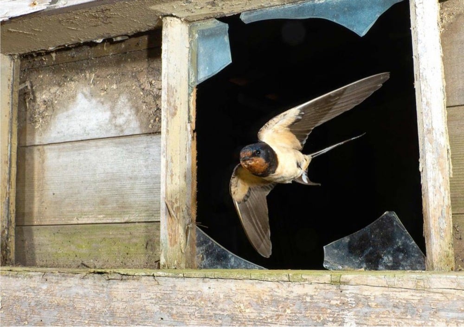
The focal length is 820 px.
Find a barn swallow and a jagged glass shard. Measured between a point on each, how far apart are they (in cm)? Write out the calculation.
Barn swallow: pixel (286, 154), depth: about 93.4 cm
Jagged glass shard: pixel (376, 248), depth: about 76.2 cm
Difference across the image: about 11.4 cm
Depth difference = 93.4 - 76.2 = 17.2 cm
Distance = sqrt(difference across the image^2 + depth difference^2) = sqrt(11.4^2 + 17.2^2) = 20.6 cm
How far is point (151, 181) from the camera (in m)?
0.89
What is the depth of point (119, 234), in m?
0.90
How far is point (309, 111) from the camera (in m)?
0.89
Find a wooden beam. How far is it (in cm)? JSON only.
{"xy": [177, 147], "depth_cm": 82.4}
